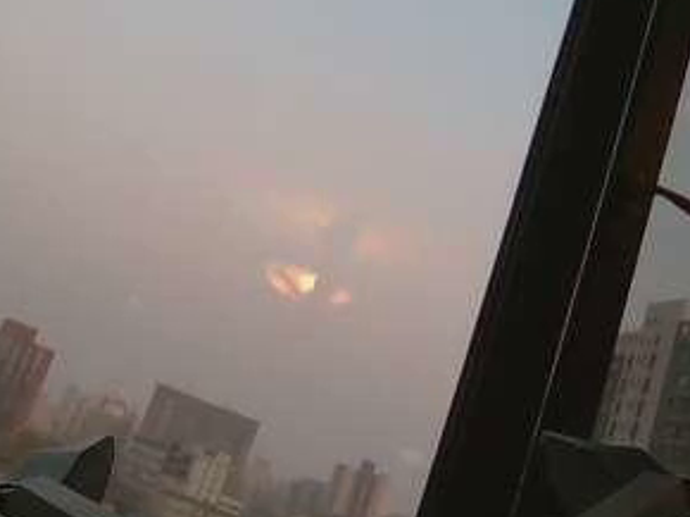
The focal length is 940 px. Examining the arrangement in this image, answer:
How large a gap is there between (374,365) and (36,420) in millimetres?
311

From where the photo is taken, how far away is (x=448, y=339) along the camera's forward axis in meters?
0.924

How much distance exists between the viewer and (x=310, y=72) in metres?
0.910

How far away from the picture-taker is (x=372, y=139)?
0.923 metres

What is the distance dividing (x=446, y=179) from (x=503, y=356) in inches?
7.12

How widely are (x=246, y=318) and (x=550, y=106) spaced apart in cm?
38.9

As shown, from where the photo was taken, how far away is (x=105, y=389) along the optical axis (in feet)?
2.677

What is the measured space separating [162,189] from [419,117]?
0.877 ft

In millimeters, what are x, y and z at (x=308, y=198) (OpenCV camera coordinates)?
(-36, -57, 894)

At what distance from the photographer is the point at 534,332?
940 millimetres

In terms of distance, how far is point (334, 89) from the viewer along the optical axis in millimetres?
916

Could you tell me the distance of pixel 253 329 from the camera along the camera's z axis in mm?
864

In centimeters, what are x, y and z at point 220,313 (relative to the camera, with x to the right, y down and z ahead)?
(-11.4, 5.0, 85.6)

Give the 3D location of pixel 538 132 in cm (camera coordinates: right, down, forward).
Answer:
(19.8, -13.0, 98.0)

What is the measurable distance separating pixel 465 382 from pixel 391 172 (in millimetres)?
215

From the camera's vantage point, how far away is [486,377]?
923 millimetres

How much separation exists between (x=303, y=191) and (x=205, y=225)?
100mm

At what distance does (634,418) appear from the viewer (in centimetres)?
95.7
